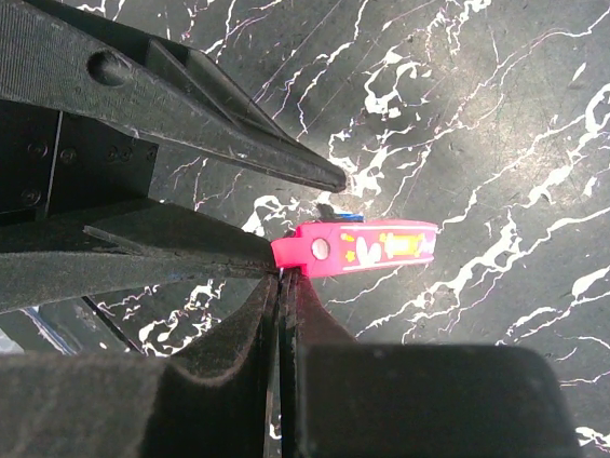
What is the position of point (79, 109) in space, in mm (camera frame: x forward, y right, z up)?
(104, -55, 29)

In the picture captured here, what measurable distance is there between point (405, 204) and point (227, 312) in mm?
177

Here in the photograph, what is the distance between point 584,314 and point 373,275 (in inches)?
5.69

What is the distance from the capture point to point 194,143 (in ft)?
0.392

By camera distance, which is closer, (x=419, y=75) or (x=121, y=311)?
(x=419, y=75)

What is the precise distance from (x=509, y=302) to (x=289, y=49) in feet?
0.759

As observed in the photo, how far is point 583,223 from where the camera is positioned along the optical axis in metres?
0.268

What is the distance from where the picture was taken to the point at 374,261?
16.2 centimetres

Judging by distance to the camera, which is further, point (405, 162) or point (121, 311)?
point (121, 311)

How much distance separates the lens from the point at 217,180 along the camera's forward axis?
0.331m

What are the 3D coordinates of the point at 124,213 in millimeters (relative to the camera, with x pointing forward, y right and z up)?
(151, -64, 6)

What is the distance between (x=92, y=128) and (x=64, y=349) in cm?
38.0

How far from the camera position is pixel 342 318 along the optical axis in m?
0.335

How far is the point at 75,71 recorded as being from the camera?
3.91 inches

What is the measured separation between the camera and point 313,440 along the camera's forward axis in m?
0.030

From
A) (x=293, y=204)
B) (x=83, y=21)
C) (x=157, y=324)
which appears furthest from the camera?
(x=157, y=324)

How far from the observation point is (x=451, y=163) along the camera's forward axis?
280mm

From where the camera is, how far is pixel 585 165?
258mm

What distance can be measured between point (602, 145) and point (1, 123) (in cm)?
29.7

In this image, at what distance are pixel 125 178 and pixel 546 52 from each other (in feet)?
0.793

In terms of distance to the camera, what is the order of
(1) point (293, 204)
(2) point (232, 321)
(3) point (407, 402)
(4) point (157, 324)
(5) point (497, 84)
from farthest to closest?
(4) point (157, 324) > (1) point (293, 204) > (5) point (497, 84) > (2) point (232, 321) > (3) point (407, 402)

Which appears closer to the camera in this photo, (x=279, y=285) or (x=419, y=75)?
(x=279, y=285)

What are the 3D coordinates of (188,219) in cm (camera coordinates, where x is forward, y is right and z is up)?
(16.1, -4.4, 0.3)
